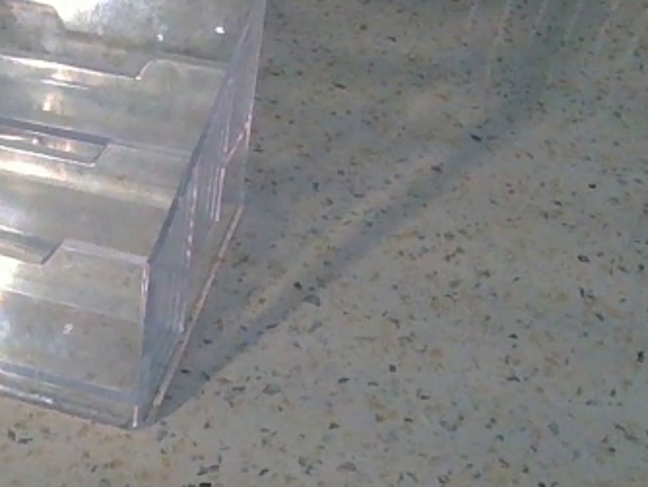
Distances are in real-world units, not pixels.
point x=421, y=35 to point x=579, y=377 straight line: 7.2 in
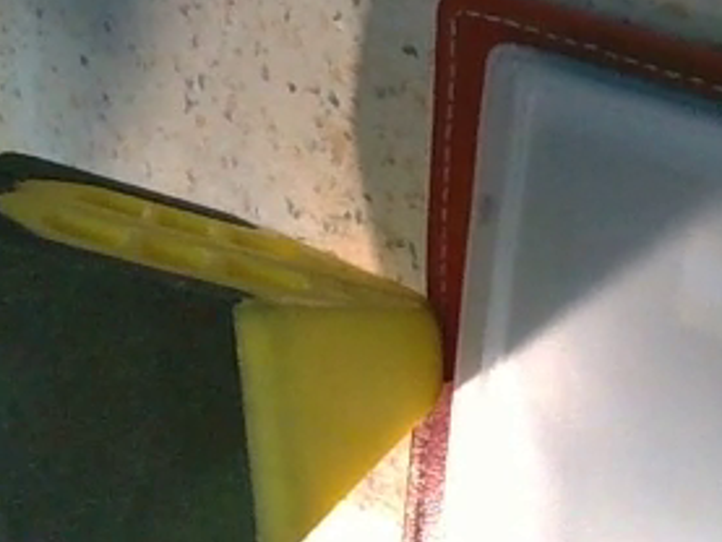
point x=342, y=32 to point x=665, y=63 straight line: 2.2 in
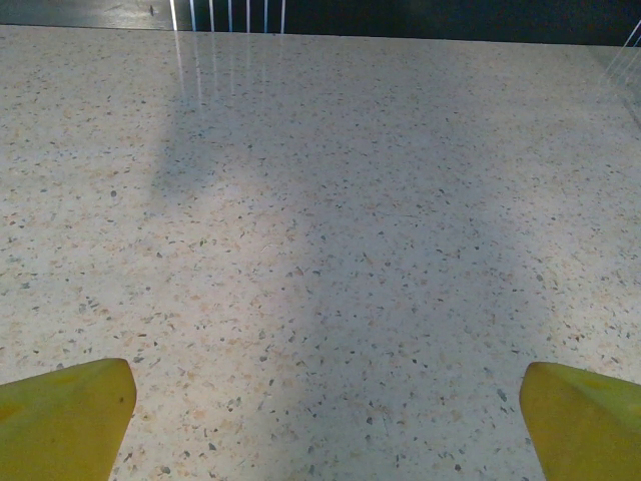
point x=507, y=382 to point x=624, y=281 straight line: 4.8 in
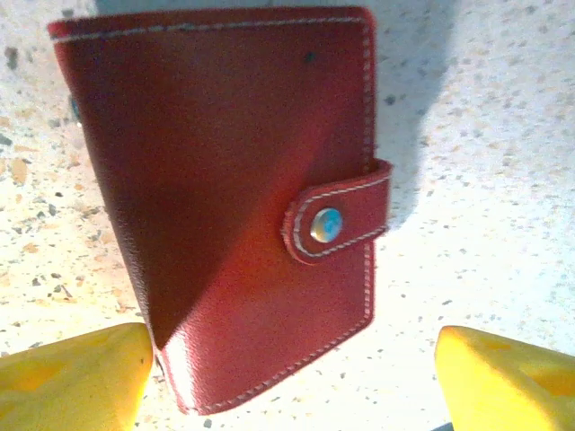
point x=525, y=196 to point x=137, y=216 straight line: 7.1 in
